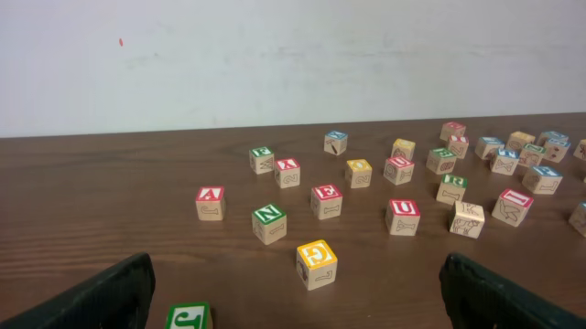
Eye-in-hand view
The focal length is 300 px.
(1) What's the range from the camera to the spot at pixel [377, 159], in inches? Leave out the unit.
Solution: 19.8
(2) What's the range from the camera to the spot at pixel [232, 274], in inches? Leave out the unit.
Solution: 11.7
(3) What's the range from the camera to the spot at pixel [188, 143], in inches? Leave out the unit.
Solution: 21.6
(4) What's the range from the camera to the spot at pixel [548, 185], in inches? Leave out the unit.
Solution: 16.2
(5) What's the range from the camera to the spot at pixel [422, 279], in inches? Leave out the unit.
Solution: 11.7
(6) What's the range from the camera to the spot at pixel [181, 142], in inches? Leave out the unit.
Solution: 21.9
